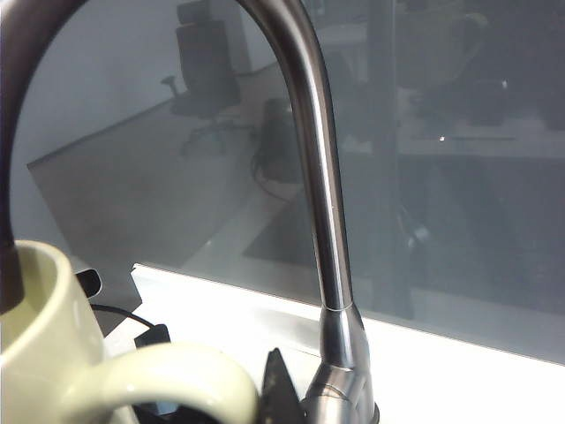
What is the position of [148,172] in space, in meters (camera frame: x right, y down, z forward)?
(-0.155, -0.043, 0.451)

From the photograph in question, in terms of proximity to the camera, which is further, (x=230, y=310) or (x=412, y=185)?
(x=230, y=310)

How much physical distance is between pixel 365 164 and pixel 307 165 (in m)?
0.09

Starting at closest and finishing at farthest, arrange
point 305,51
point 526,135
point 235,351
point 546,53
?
point 305,51
point 546,53
point 526,135
point 235,351

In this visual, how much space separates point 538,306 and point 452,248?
0.08m

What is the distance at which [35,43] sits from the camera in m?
0.10

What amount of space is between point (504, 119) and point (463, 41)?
57 millimetres

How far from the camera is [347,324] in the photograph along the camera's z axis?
12.28 inches

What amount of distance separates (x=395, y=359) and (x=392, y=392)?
3.2 centimetres

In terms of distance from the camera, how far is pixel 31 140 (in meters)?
0.52

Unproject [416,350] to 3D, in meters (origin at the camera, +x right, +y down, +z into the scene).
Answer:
(0.120, 0.130, 0.376)

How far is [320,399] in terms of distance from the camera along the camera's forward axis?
30.2cm

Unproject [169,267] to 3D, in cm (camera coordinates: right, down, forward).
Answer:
(-15.6, 7.4, 53.0)

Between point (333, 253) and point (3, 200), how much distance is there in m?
0.21

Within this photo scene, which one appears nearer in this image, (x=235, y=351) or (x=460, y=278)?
(x=460, y=278)

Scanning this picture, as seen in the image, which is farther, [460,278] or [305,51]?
[460,278]

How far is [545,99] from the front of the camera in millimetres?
249

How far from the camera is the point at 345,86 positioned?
0.989 feet

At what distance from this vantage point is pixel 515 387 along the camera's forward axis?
34.1cm

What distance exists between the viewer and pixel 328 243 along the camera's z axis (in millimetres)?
278

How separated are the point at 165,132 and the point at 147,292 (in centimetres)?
25.2

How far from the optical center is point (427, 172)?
0.31 m

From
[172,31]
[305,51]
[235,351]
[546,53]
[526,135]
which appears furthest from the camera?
[235,351]
